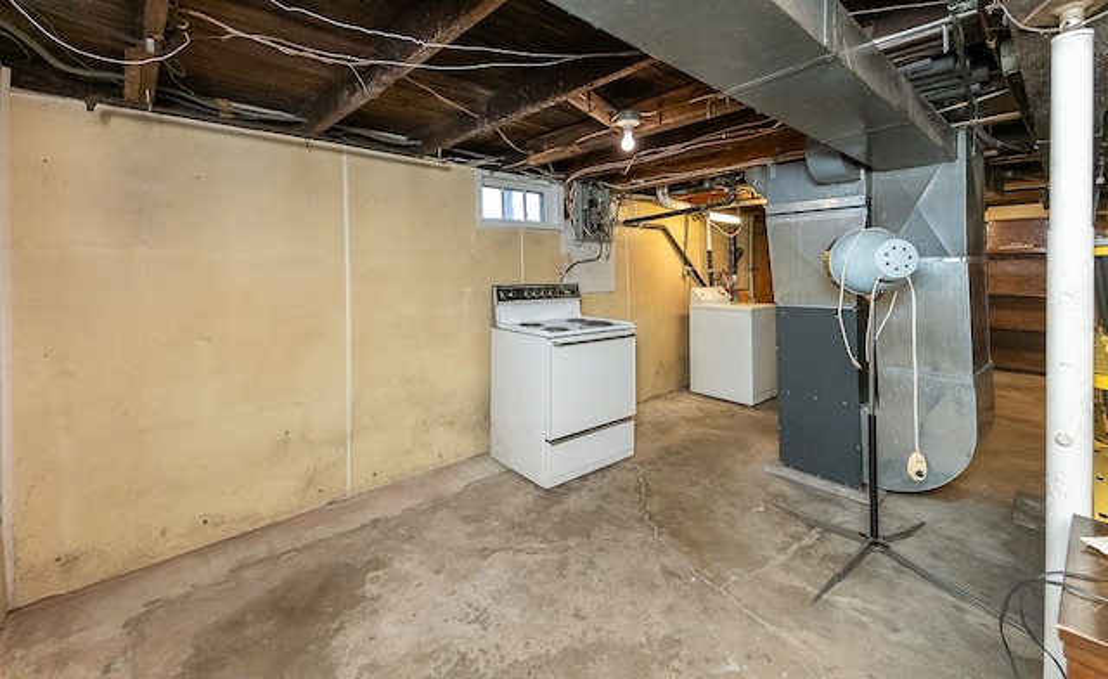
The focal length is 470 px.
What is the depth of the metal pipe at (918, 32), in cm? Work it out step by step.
Edge pixels: (875, 46), (975, 14)
True size ≈ 33.7 cm
Size in pixels = √((975 − 875)² + (46 − 14)²) = 105 px
Depth = focal length × true size / size in pixels = 470 × 33.7 / 105 = 150.8 cm
